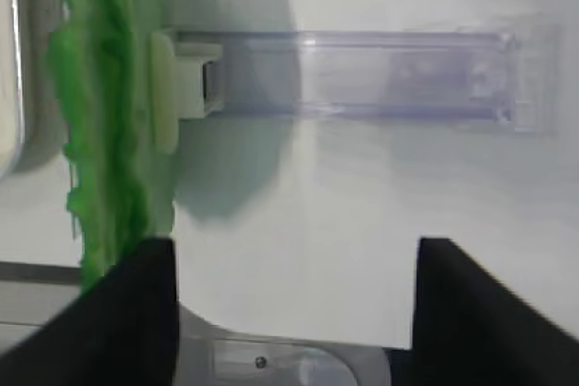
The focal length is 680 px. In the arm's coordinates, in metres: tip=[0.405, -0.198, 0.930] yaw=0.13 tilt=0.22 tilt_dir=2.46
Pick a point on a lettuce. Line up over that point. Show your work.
Lettuce: pixel (106, 139)
Going straight down, the gripper lands at: (349, 125)
Gap right in the picture ≈ -0.057 m
Gap up in the picture ≈ 0.014 m (as if seen from straight overhead; perspective puts the point's pixel below the landing spot)
Picture right, in the arm's axes = (cos(yaw), sin(yaw)) = (cos(0.13), sin(0.13)) = (0.992, 0.130)
Picture up, in the arm's axes = (-sin(yaw), cos(yaw)) = (-0.130, 0.992)
Move = gap right · picture right + gap up · picture up = -0.057 · (0.992, 0.130) + 0.014 · (-0.130, 0.992) = (-0.058, 0.006) m
New position = tip + move = (0.405, -0.198) + (-0.058, 0.006) = (0.347, -0.192) m
Length of the move = √((-0.058)² + 0.006²) = 0.058 m
Lined up already (within 0.02 m)? 0.058 ≥ 0.02, so no
